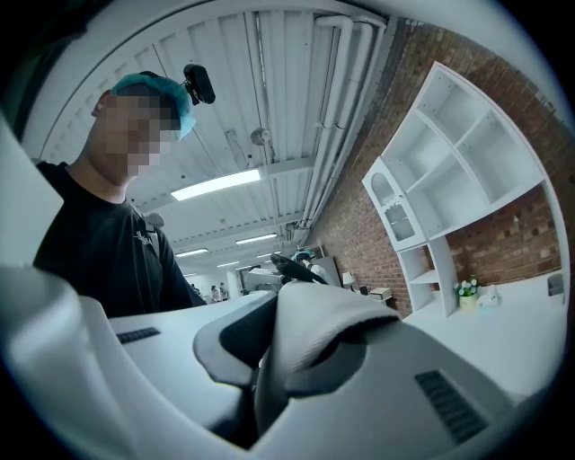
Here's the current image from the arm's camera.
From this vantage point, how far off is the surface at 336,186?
about 2.20 metres
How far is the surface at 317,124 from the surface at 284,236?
about 2.94 metres
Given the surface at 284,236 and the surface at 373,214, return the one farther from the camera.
the surface at 284,236
